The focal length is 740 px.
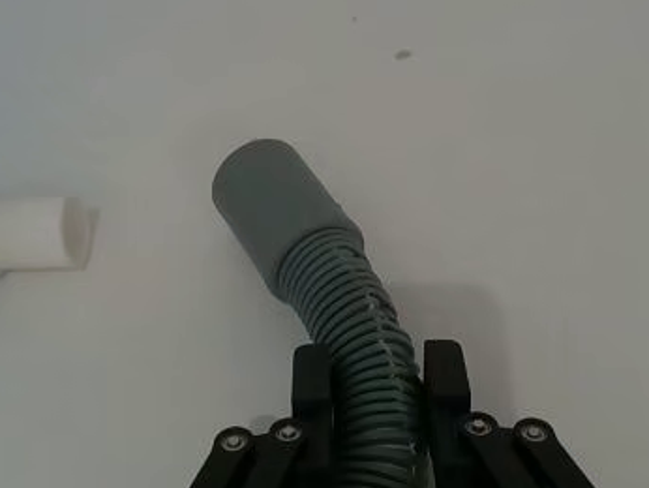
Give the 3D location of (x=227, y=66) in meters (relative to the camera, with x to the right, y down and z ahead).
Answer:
(-0.033, -0.060, 0.254)

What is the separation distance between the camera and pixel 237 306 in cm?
19.8

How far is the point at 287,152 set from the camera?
7.84 inches

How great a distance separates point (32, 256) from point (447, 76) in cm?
13.7

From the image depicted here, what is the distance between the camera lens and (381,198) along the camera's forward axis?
21.4 cm

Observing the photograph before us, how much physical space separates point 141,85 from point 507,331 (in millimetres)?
149

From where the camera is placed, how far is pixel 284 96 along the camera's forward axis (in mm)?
243

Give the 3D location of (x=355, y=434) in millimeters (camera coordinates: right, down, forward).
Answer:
(7, 41, 157)

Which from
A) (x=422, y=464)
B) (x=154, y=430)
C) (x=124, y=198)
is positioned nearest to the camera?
(x=422, y=464)

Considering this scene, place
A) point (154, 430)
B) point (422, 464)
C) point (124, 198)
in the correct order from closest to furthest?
point (422, 464) → point (154, 430) → point (124, 198)

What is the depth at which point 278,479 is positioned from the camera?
0.140 meters

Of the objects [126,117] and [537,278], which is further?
[126,117]

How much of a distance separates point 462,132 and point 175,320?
0.101 meters

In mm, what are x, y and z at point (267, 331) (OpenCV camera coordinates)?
(-15, 23, 192)

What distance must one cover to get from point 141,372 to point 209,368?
1.8cm

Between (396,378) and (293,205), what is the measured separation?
0.052m

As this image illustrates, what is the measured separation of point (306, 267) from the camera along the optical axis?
7.05 inches

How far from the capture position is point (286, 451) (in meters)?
0.147

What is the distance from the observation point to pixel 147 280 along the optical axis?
20.7cm

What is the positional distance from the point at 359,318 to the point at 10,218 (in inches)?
3.84

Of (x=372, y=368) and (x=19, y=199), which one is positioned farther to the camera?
(x=19, y=199)

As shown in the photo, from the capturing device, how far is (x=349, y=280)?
0.175m

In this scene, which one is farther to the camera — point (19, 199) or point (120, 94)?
point (120, 94)
